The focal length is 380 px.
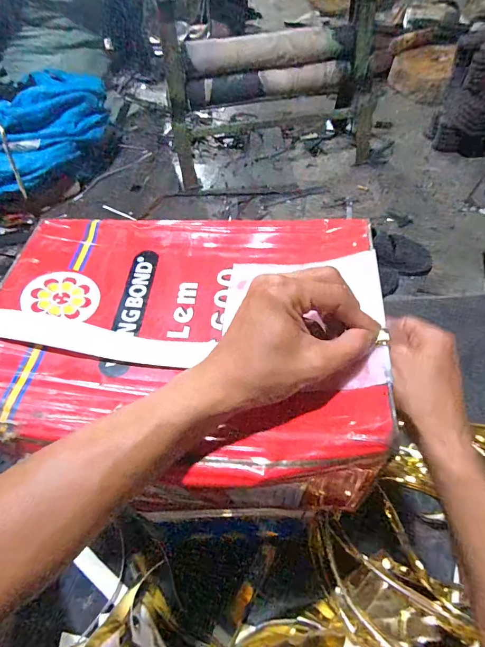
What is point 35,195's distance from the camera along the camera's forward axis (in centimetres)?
104.3

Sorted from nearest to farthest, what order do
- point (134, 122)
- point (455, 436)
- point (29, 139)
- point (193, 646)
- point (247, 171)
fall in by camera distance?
point (455, 436) → point (193, 646) → point (29, 139) → point (247, 171) → point (134, 122)

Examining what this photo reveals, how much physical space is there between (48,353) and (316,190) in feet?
3.58

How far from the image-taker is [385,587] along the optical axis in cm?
58.1

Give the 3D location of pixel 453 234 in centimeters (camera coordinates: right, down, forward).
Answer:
(56.5, -23.8, 101.1)

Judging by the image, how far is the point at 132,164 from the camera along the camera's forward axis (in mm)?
1280

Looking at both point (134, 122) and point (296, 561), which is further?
point (134, 122)

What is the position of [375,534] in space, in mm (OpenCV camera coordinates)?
(216, 341, 612)

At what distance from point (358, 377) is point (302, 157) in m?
1.20

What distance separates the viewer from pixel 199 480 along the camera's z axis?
0.28 meters

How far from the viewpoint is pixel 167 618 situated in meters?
0.56

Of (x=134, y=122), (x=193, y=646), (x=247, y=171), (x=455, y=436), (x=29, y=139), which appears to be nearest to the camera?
(x=455, y=436)

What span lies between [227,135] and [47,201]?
0.66 metres

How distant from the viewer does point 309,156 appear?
1305 mm

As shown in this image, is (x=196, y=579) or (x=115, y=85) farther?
(x=115, y=85)

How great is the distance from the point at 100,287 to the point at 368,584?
596mm

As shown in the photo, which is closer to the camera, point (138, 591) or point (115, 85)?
point (138, 591)

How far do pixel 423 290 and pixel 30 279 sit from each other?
2.866 ft

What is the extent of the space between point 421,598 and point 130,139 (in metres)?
1.52

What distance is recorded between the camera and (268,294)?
247 millimetres

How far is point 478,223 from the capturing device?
102.4 centimetres

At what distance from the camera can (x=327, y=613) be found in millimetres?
575

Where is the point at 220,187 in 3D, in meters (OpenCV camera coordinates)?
(-0.073, -0.440, 1.227)
